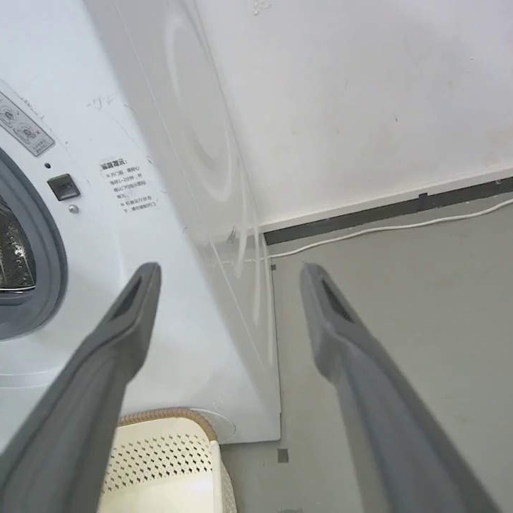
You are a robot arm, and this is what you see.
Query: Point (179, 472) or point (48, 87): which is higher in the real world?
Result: point (48, 87)
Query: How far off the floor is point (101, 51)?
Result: 56.7 centimeters
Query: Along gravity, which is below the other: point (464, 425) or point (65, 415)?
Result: point (464, 425)
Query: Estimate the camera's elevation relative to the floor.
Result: 57.2 centimeters
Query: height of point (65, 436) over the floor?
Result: 52.3 centimeters
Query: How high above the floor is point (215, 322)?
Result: 30.5 centimeters
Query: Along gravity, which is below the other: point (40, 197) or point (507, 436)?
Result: point (507, 436)
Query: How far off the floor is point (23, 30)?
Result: 59.5 centimeters
